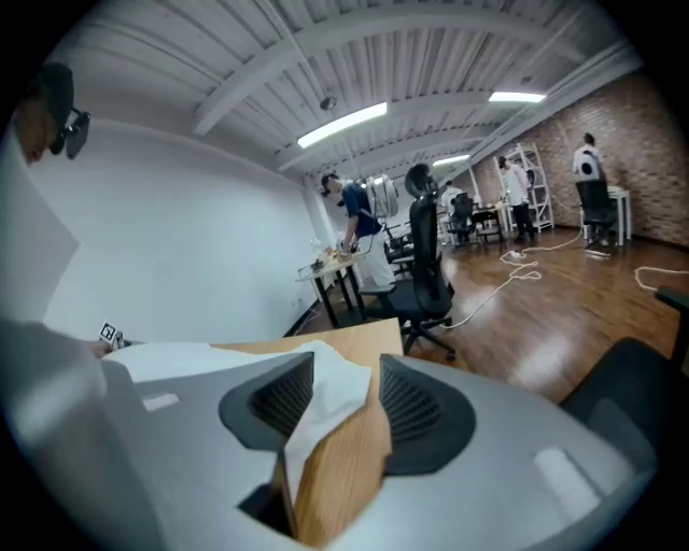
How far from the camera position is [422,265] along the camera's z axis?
2.633 feet

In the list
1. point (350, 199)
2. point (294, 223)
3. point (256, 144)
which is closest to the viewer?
point (350, 199)

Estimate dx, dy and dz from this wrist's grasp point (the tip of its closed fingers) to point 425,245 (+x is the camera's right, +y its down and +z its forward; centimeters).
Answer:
(41.0, -19.8, 65.1)

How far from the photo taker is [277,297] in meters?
2.10

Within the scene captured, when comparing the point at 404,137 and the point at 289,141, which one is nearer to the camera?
the point at 289,141

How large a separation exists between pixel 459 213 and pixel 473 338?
2.70 meters

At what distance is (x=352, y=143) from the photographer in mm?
2932

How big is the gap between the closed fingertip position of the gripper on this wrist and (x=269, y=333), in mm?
2025

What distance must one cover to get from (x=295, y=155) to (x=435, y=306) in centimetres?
313.2

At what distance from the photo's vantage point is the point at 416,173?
28.21 inches

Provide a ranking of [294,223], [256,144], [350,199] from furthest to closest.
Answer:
1. [294,223]
2. [256,144]
3. [350,199]

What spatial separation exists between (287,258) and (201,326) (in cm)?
165.6

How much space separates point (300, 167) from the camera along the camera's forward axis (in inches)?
128.51

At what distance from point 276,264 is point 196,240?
1.14 m

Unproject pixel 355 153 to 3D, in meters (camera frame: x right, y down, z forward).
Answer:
(0.260, -2.945, 3.397)

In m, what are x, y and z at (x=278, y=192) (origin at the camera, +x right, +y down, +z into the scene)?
(-1.226, -1.527, 2.683)

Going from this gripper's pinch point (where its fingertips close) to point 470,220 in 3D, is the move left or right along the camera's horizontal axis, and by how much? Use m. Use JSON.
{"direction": "right", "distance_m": 2.522}

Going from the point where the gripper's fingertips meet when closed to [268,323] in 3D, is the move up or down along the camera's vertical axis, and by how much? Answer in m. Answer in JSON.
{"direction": "down", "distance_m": 0.536}

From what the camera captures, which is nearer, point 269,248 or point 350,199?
point 350,199

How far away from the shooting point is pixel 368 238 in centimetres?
157.3

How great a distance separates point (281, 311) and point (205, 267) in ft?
3.69

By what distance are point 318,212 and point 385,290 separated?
349.7 cm

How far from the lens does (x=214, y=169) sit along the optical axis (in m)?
1.43

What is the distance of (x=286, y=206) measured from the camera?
113.43 inches

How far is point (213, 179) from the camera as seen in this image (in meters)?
1.42

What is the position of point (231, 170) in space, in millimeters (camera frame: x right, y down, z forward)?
(-1504, -1392, 1689)

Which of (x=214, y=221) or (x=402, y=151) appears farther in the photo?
(x=402, y=151)
